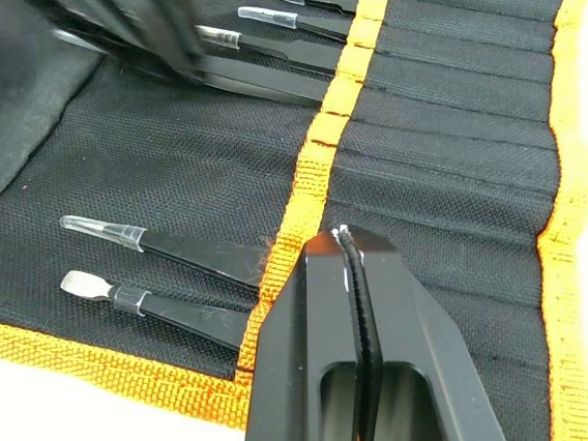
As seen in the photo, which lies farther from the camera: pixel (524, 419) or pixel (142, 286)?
pixel (142, 286)
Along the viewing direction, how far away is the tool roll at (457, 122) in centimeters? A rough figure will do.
13
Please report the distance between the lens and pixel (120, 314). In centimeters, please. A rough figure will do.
11
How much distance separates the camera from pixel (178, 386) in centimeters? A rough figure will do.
10
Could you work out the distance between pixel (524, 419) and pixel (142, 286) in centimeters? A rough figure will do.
10
